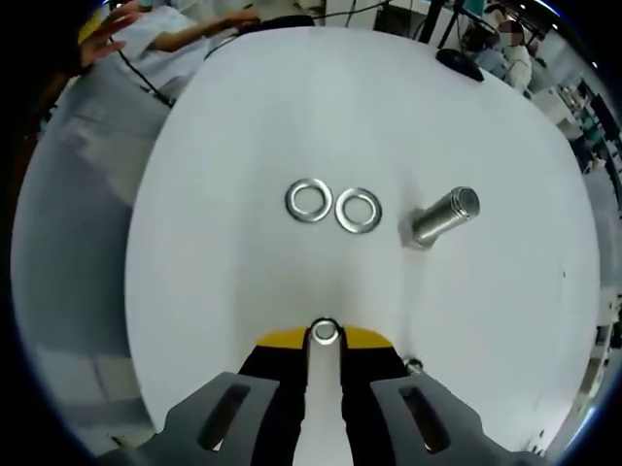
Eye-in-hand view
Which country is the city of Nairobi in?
Kenya
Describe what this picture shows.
A gripper with yellow tips holds a small metal ring over a white table with two flat washers and a bolt on it, while people are partly visible in the background.
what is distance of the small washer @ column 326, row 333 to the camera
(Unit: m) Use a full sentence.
Seen from the camera, the small washer @ column 326, row 333 lies at a depth of 0.128 metres.
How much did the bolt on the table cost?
The photo can't show that.
